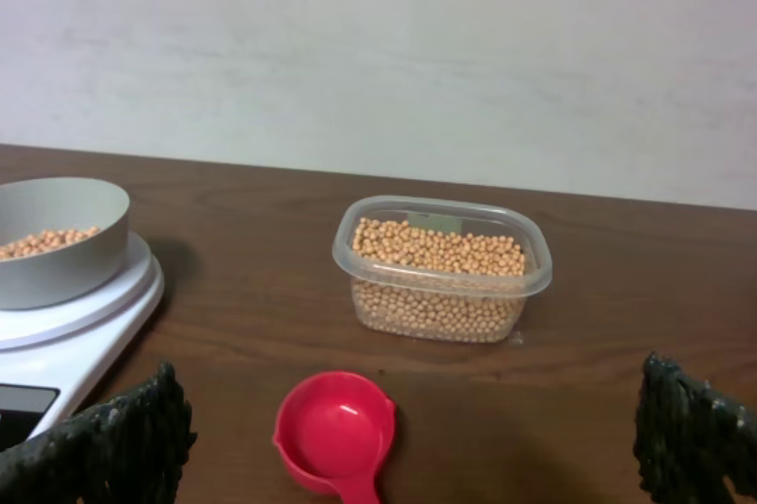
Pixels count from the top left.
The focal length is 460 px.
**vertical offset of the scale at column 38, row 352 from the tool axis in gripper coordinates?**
down 10.5 centimetres

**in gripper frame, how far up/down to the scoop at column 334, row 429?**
down 13.3 centimetres

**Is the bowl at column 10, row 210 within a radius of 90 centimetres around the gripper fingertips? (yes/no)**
yes

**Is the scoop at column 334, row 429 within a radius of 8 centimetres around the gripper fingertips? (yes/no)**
no

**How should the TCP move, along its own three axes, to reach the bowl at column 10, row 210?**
left 29.0 centimetres, then down 4.0 centimetres, then forward 23.9 centimetres

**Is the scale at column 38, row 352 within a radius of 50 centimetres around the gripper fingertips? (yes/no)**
yes

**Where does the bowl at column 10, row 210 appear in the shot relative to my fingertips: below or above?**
above

